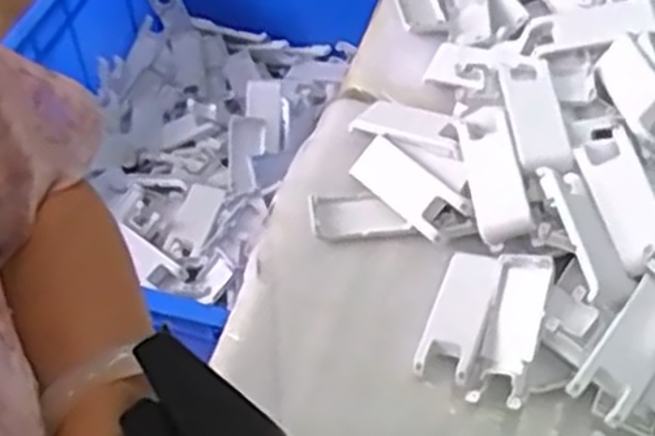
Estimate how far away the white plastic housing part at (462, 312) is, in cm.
61.8
